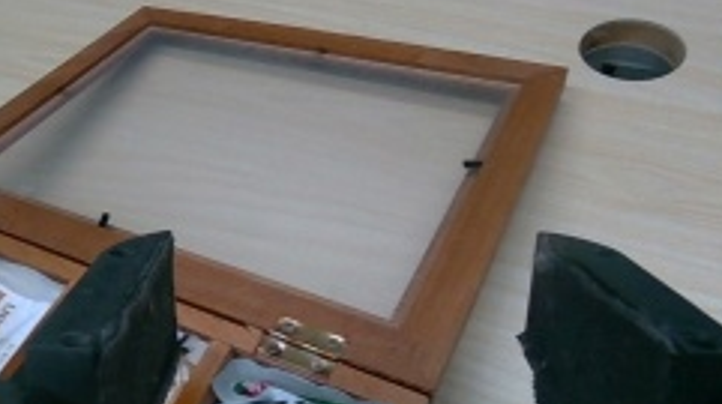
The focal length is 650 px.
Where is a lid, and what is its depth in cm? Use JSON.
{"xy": [322, 151], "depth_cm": 32.7}
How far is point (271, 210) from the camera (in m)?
0.308
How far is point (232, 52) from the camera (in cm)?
38.1
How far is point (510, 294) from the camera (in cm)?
26.1
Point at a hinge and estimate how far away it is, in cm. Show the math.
Position in the image: (307, 345)
Edge pixels: (264, 332), (341, 358)
Apparent span = √((341 − 264)² + (358 − 332)²) = 81 px
Actual span ≈ 2.6 cm
Distance from the camera = focal length × actual span ÷ apparent span = 650 × 2.6 ÷ 81 = 20.9 cm
